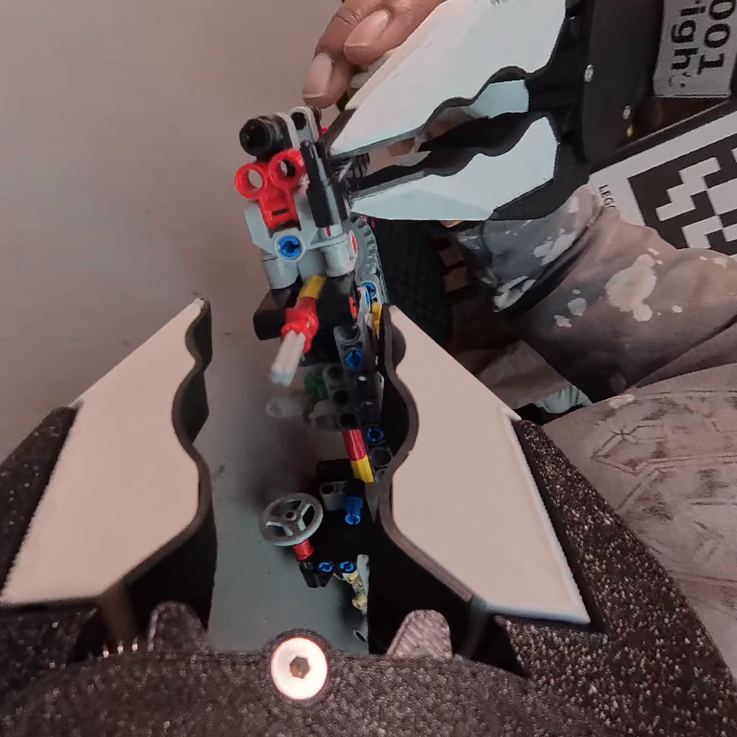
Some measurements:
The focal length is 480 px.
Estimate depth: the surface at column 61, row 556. 62 mm
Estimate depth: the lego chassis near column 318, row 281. 128 mm
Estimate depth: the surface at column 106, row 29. 178 mm
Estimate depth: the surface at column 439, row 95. 137 mm
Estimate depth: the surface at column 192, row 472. 77 mm
